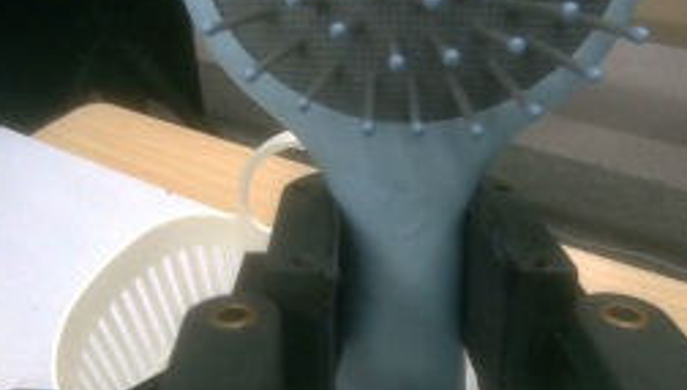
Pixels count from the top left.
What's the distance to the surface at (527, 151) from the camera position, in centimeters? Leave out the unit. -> 164.0
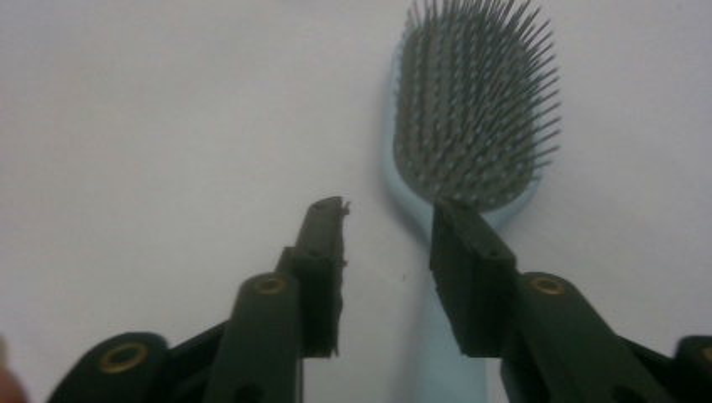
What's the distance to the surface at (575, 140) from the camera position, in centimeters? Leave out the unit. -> 18.5
